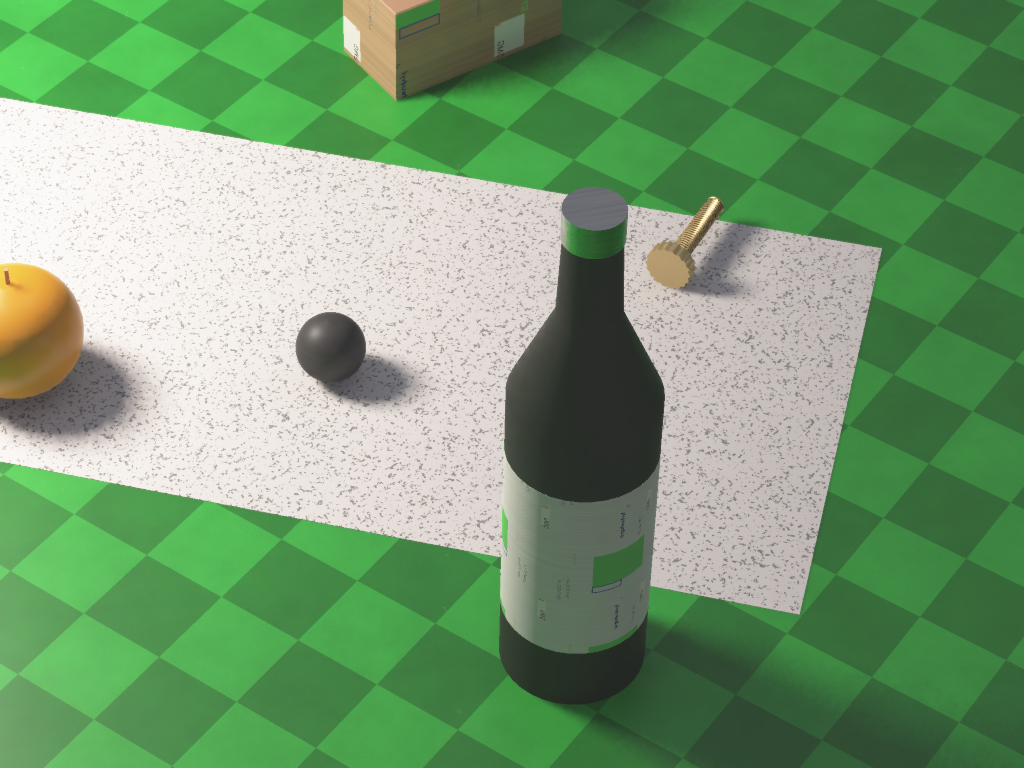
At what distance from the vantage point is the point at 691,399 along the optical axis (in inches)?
64.35

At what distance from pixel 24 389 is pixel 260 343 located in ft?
0.472

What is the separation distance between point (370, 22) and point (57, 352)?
0.345 metres

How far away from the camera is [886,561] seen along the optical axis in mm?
1548

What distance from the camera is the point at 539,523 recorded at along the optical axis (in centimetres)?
138.7

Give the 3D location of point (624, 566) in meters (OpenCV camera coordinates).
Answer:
(0.055, 0.089, 1.410)

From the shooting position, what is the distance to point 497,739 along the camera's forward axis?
57.31 inches

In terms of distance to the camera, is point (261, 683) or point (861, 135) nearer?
point (261, 683)

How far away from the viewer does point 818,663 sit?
58.90 inches

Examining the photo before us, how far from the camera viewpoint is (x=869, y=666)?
1495 millimetres

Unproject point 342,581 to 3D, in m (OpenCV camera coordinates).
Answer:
(-0.090, 0.105, 1.530)

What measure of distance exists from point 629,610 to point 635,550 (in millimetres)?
43

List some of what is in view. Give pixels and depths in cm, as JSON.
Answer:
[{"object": "bolt", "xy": [677, 255], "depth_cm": 168.1}, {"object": "bottle", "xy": [580, 475], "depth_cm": 135.6}]

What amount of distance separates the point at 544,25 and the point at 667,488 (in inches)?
15.99

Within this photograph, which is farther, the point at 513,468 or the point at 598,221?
the point at 513,468

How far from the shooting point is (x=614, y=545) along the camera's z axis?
1395mm

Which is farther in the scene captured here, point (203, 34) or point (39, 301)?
point (203, 34)

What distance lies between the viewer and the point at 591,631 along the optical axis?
1.434 m
